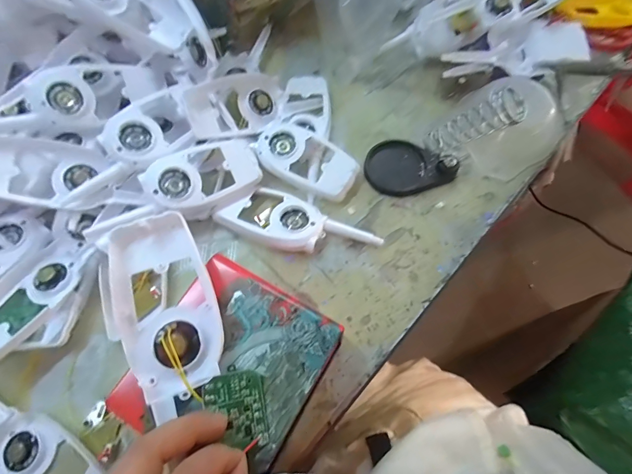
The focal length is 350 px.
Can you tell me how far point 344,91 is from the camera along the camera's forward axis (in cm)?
42.9

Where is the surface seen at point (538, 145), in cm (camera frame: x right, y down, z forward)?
(23.9, -9.9, 37.8)

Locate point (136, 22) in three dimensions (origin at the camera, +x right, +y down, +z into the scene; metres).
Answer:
(-0.179, -0.214, 0.351)

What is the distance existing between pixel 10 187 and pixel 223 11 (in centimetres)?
29.5

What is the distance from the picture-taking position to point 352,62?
434mm

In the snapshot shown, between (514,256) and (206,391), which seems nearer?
(206,391)

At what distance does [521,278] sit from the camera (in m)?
1.023

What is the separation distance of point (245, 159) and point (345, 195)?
0.107 m

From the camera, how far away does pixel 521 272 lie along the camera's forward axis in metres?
1.022

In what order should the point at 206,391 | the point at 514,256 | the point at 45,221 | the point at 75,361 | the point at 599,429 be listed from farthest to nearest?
the point at 514,256 → the point at 599,429 → the point at 45,221 → the point at 75,361 → the point at 206,391

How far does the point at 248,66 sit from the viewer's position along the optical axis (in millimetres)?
433

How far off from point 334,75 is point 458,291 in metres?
0.895

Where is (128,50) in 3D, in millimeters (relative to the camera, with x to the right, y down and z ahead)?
(-199, -198, 374)

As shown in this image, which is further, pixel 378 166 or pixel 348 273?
pixel 378 166

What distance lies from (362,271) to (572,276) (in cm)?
87.5

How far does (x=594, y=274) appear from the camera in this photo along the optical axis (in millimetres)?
893

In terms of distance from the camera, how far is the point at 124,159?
326 mm

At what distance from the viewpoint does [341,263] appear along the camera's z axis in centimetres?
34.3

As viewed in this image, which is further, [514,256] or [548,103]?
[514,256]

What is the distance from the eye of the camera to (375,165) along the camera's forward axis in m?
0.377

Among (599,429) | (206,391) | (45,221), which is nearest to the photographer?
(206,391)

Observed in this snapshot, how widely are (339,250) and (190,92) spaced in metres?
0.211

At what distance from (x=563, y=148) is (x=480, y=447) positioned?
17.20 inches
